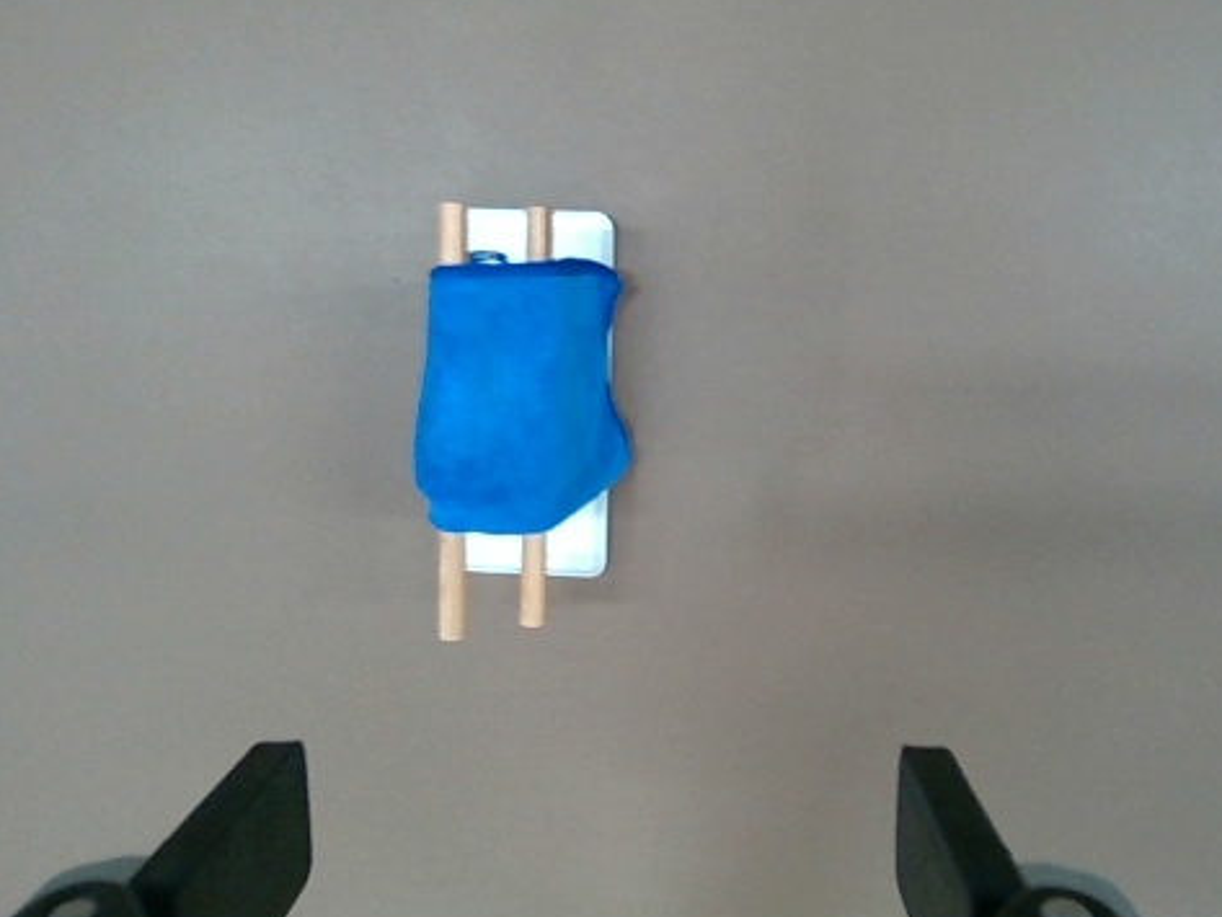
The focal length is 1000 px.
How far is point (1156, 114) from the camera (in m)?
0.625
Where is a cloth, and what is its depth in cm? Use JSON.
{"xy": [523, 443], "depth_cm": 54.7}
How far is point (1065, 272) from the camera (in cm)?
64.1
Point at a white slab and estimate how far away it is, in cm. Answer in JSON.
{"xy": [582, 236], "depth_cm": 64.6}
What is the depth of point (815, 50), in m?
0.629
